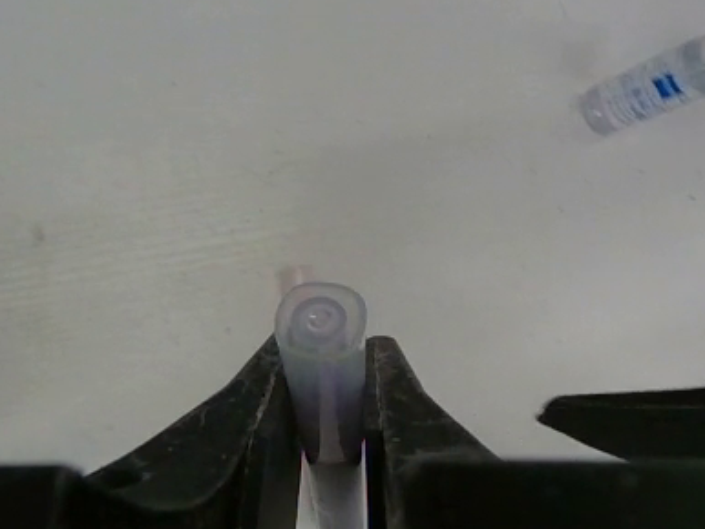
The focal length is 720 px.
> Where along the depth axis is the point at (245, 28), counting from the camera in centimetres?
35.0
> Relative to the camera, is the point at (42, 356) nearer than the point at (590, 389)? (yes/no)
Yes
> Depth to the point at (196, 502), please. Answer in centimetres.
6.2
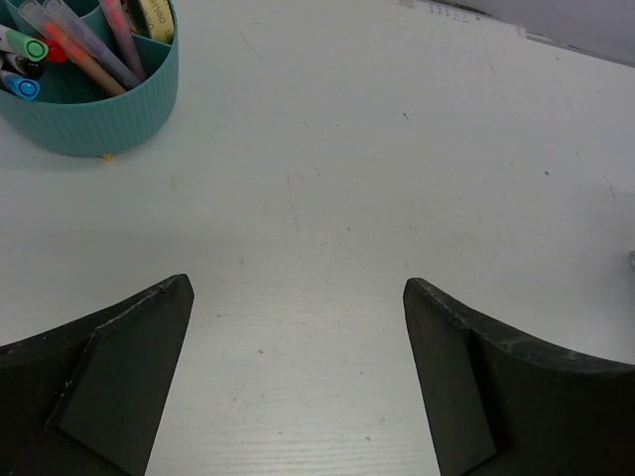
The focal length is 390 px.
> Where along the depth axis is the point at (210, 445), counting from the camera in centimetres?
30.5
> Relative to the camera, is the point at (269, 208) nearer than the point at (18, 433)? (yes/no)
No
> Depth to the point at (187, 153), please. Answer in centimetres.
36.5
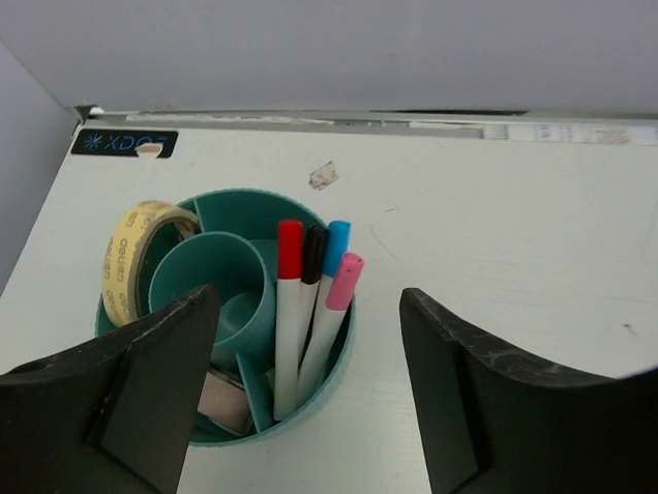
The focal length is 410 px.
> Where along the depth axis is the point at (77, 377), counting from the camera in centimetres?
6.8
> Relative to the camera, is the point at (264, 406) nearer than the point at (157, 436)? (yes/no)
No
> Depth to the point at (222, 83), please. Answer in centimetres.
40.7
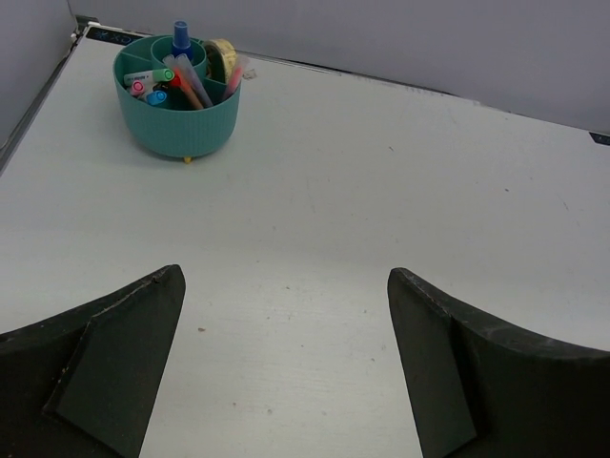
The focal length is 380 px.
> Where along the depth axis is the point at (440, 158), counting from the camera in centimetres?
62.1
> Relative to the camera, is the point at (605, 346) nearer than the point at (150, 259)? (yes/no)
No
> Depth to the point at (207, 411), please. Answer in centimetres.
34.7
